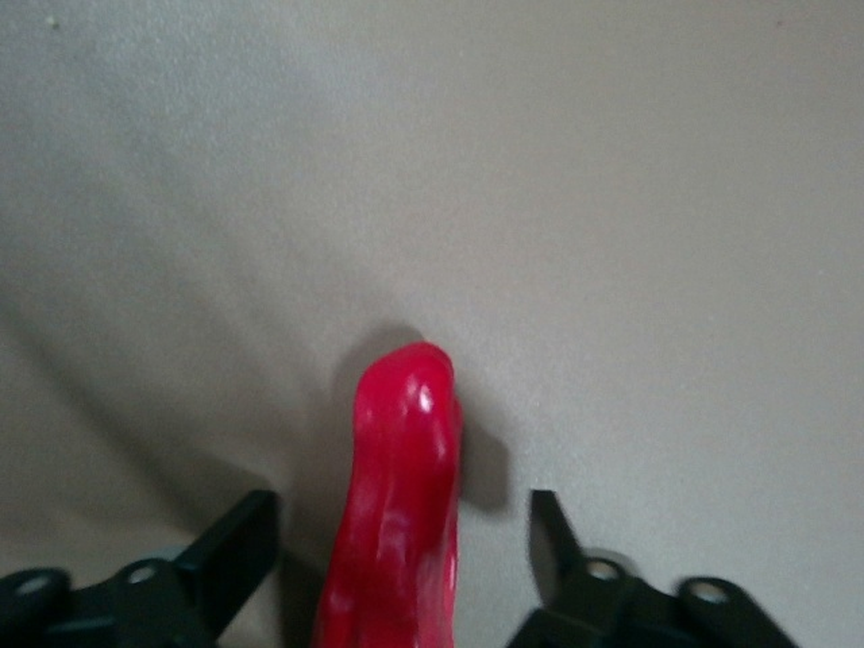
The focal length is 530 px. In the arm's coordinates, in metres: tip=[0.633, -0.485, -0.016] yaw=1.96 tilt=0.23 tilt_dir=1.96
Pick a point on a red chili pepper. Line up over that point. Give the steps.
Red chili pepper: pixel (397, 500)
Spot straight below the gripper: (403, 527)
Error right in the picture ≈ -0.006 m
Error up in the picture ≈ 0.024 m
Picture right, in the arm's axes = (cos(yaw), sin(yaw)) = (cos(1.96), sin(1.96)) = (-0.379, 0.925)
Picture up, in the arm's axes = (-sin(yaw), cos(yaw)) = (-0.925, -0.379)
Move = error right × picture right + error up × picture up = -0.006 × (-0.379, 0.925) + 0.024 × (-0.925, -0.379) = (-0.020, -0.015) m
Goal = tip + move = (0.633, -0.485) + (-0.020, -0.015) = (0.613, -0.500) m
Distance to move = √((-0.020)² + (-0.015)²) = 0.025 m
Lined up before moving (within 0.02 m)? 0.025 ≥ 0.02, so no
